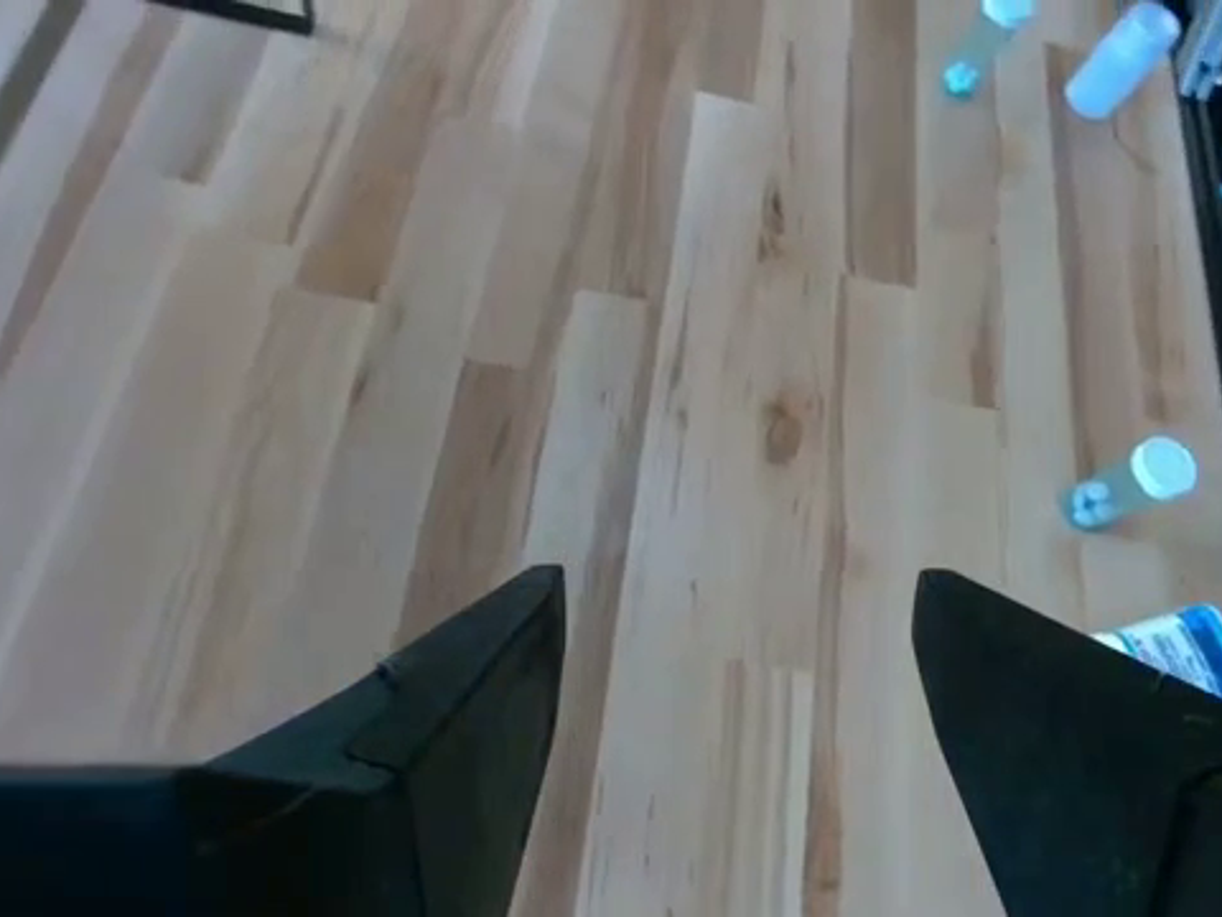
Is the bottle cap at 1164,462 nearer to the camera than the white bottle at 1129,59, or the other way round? The bottle cap
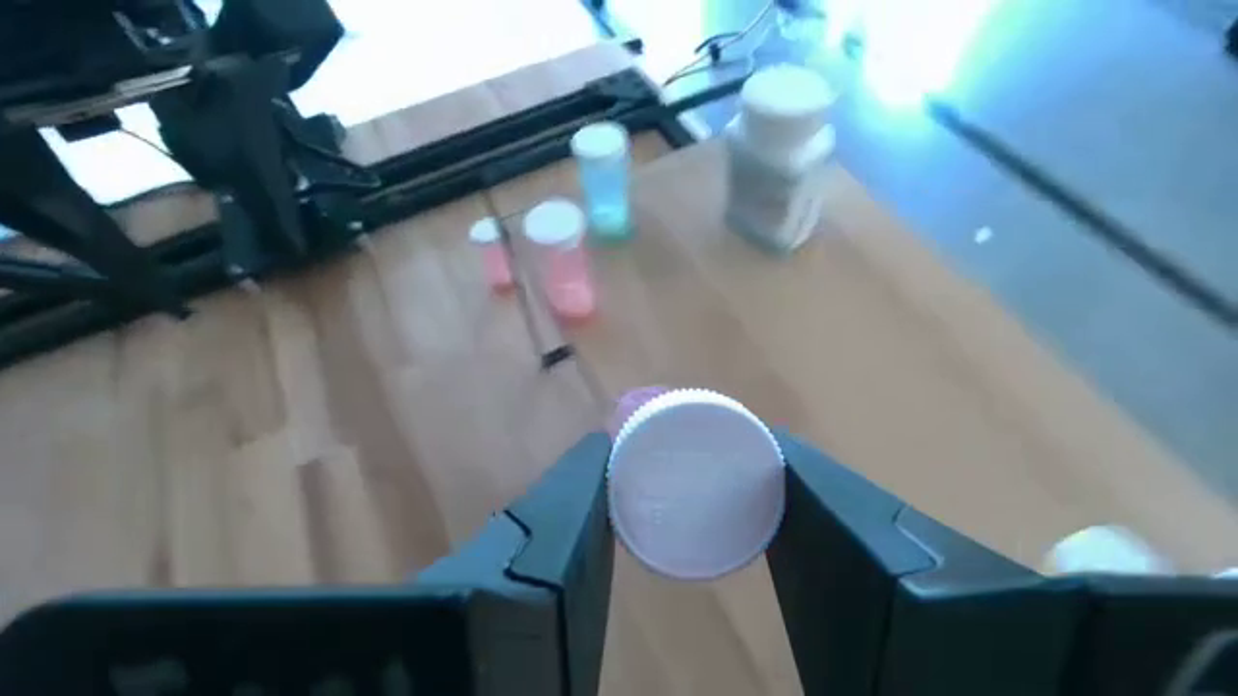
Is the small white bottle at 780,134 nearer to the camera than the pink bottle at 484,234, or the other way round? The small white bottle
